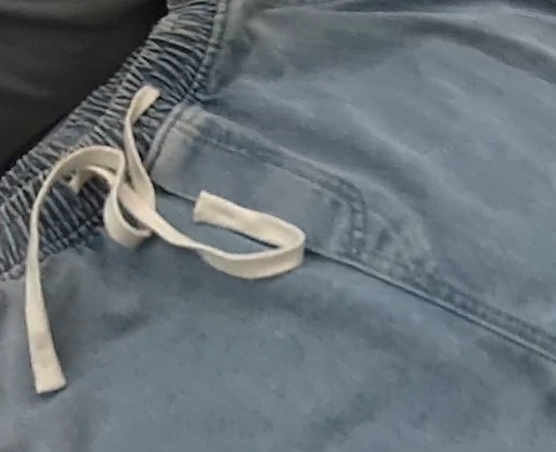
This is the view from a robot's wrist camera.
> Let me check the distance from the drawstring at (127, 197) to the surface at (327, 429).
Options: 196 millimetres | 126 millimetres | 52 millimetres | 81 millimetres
126 millimetres
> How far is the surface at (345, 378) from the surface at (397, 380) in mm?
21 millimetres.
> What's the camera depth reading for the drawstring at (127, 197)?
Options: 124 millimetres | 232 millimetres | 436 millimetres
232 millimetres
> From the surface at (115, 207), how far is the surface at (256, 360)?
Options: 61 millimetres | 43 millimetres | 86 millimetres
86 millimetres
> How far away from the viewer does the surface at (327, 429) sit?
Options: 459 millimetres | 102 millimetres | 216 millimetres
216 millimetres
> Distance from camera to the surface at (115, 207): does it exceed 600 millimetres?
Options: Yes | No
No
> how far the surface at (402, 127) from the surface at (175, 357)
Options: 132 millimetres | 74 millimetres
132 millimetres
